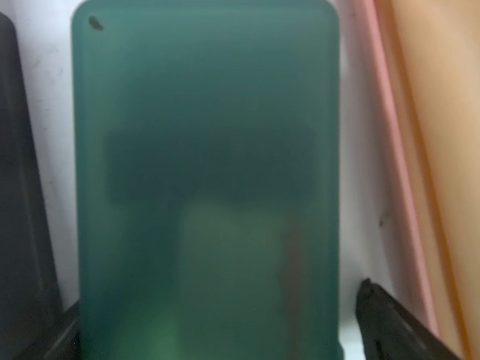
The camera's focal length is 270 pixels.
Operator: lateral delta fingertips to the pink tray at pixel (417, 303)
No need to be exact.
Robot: 6 cm to the right
